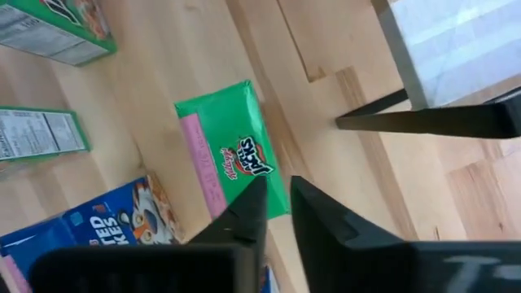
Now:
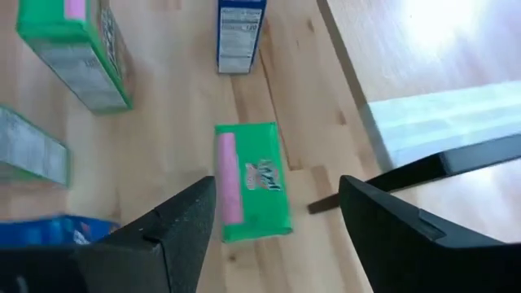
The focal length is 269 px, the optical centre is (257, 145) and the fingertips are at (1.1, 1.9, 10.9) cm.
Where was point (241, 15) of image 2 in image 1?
out of view
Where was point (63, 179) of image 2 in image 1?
[80, 145]
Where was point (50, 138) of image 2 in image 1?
[48, 112]
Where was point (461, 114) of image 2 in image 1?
out of view
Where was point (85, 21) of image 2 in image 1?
out of view
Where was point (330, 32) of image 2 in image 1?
out of view
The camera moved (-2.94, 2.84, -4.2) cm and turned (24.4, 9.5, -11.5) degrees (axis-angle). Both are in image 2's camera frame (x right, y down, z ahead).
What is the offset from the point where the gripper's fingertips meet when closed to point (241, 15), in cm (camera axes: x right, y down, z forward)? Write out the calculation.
Same point in image 1: out of view, so can't triangulate
Estimated depth ≈ 23.7 cm
Right of the camera = (x - centre x) * depth / focal length = (241 - 257) * 23.7 / 269 = -1.4 cm
Down from the camera = (y - centre y) * depth / focal length = (15 - 145) * 23.7 / 269 = -11.5 cm
Offset = (right, down, depth) - fingertips = (-1.4, -11.5, 23.7) - (1.1, 1.9, 10.9) = (-2.5, -13.4, 12.8) cm
Between the fingers? no
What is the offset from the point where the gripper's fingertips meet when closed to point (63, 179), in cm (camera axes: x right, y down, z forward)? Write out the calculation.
Same point in image 1: (80, 145)
Lens distortion: small
With the camera's turn undone = (80, 145) rotated by (-24.4, -9.5, 11.5) degrees = (-17, 225)
Shift in x = -17 - 63 = -80 px
Pixels from centre = -17 - 257 = -274 px
Depth = (focal length * move right - pixels from centre * move ahead) / shift = (269 * (-2.94) - (-274) * (-4.2)) / (-80) = (-790.86 - 1150.8) / (-80) = -1941.66 / (-80) = 24.3 cm
Right of the camera ≈ -17.8 cm
Down from the camera ≈ 3.1 cm
Offset = (right, down, depth) - fingertips = (-17.8, 3.1, 24.3) - (1.1, 1.9, 10.9) = (-18.9, 1.2, 13.4) cm
Between the fingers? no
